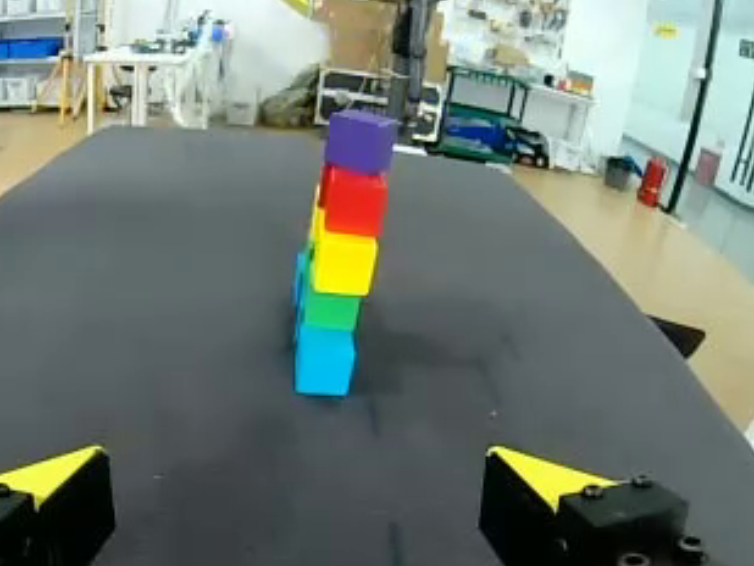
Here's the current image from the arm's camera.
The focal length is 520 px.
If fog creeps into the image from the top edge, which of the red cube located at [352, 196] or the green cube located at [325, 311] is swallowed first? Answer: the red cube
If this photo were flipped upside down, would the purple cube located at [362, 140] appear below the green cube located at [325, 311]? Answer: yes
